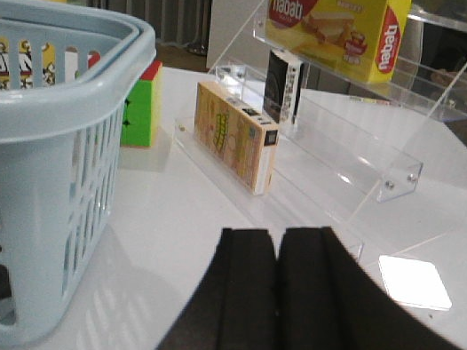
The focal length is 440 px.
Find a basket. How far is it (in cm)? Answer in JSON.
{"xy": [55, 99], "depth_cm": 20.0}
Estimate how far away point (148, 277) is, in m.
0.366
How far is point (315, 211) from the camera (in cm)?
49.6
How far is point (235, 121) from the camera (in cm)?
50.6
